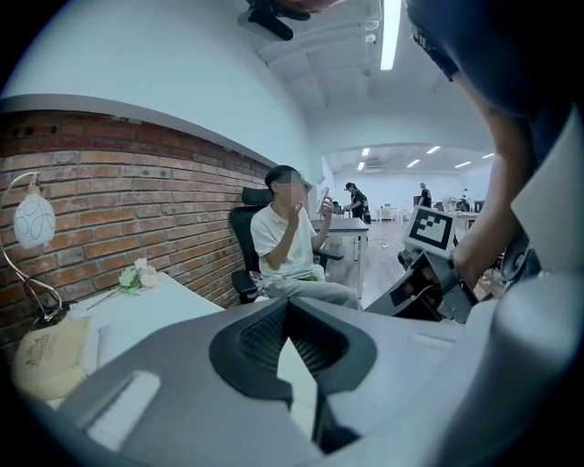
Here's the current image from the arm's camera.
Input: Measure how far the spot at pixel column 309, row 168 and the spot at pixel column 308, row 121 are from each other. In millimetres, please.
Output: It comes to 1170mm.
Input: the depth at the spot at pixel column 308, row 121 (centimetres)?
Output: 256.3cm or so.
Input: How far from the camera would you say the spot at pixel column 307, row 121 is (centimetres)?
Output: The spot at pixel column 307, row 121 sits about 257.7cm away.
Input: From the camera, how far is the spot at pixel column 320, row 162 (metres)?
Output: Roughly 2.648m.
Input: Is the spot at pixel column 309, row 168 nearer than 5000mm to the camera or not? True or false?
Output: True
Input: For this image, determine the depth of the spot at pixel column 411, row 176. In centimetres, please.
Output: Its depth is about 427.9cm.
